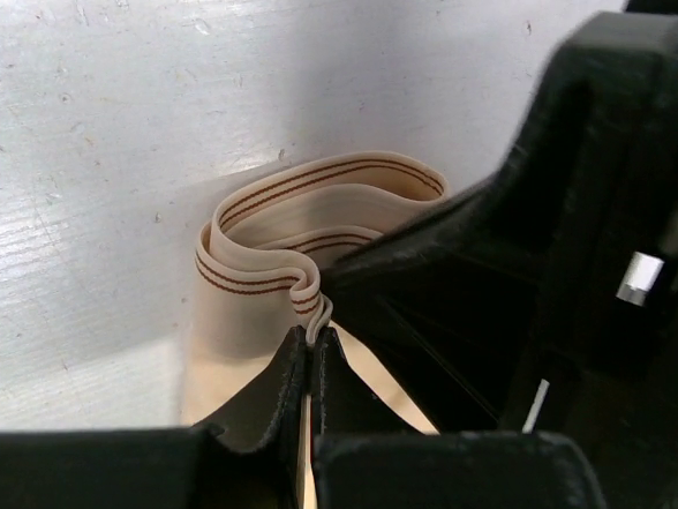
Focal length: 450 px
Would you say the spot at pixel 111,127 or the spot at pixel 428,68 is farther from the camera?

spot at pixel 428,68

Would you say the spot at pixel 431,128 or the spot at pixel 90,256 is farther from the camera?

spot at pixel 431,128

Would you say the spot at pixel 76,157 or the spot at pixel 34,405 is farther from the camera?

spot at pixel 34,405

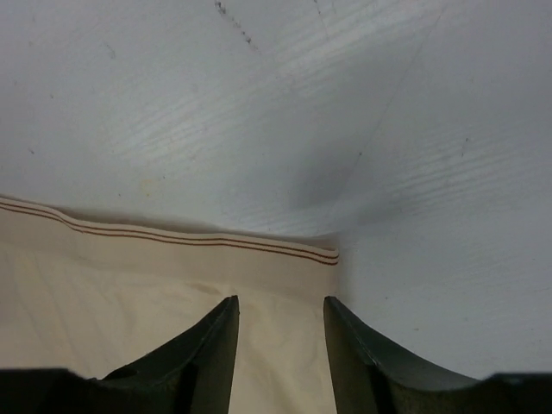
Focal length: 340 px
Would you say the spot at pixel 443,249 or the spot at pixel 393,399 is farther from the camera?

spot at pixel 443,249

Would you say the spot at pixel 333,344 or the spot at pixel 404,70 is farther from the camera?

spot at pixel 404,70

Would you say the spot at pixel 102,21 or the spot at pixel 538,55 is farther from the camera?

spot at pixel 102,21

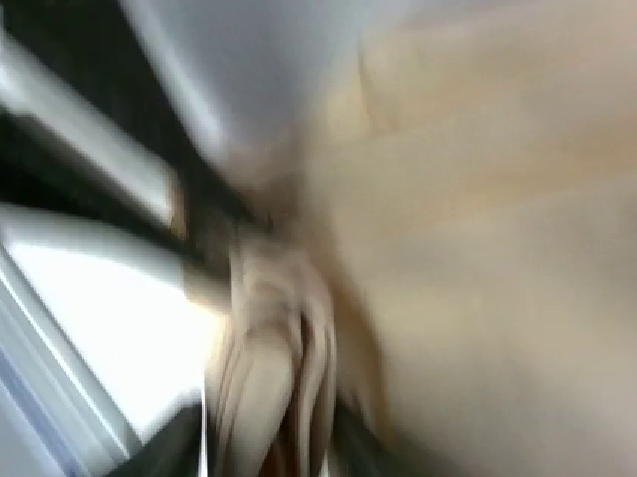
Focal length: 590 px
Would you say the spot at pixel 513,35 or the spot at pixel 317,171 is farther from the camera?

spot at pixel 317,171

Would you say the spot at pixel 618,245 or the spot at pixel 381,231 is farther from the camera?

spot at pixel 381,231

